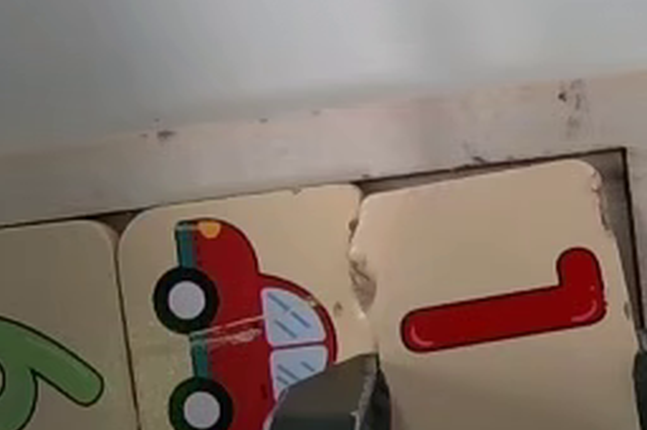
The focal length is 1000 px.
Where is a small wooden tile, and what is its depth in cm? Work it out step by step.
Position in the image: (238, 289)
Edge pixels: (135, 370), (369, 340)
Size in pixels = sqrt((369 - 135)**2 + (370 - 340)**2) = 236 px
Actual size ~ 2.6 cm
Depth = focal length * actual size / size in pixels = 1000 * 2.6 / 236 = 11.0 cm
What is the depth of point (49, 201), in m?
0.11
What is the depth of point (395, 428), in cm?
10.5
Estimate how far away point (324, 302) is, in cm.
10.9
